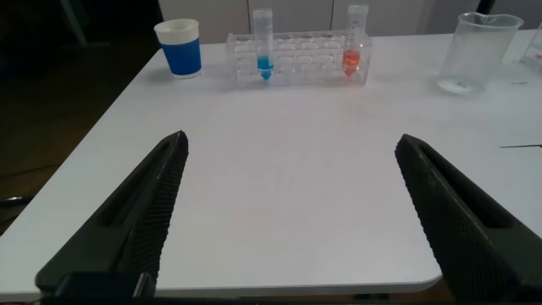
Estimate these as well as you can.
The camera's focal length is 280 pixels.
<question>I'd like the real length of the blue-banded paper cup, please. In inches, please.</question>
<answer>Roughly 4.1 inches</answer>
<question>i wonder if the blue-banded paper cup is wider than 2 inches
(Y/N)</question>
<answer>Y</answer>
<question>Estimate depth: the blue-banded paper cup. In inches, please.</question>
<answer>Roughly 18.3 inches</answer>
